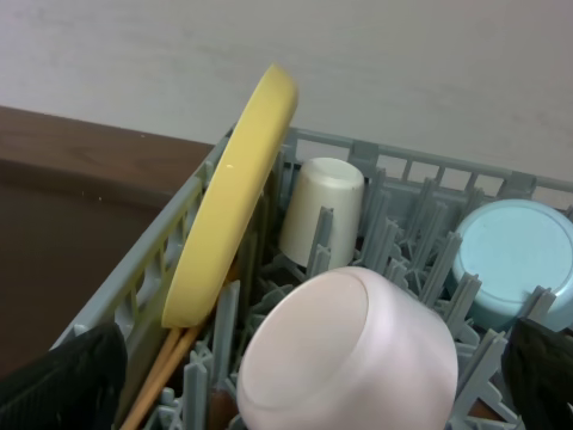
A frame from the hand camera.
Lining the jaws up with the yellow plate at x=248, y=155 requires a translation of 1.1 inches to the left and 0.8 inches up.
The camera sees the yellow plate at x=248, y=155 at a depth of 7.1 inches.
